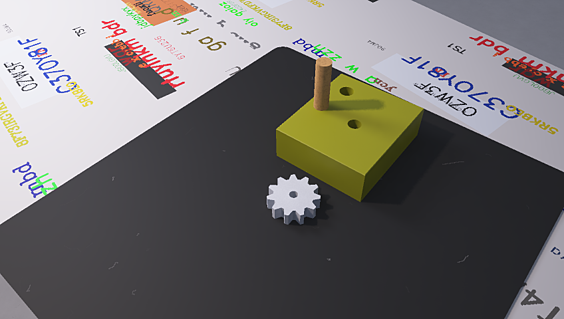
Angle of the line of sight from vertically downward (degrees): 44
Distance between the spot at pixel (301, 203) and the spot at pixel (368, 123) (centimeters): 9
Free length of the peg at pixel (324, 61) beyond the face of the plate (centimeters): 4
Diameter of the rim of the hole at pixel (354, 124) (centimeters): 1
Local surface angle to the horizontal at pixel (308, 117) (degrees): 0
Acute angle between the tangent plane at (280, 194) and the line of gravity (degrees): 90
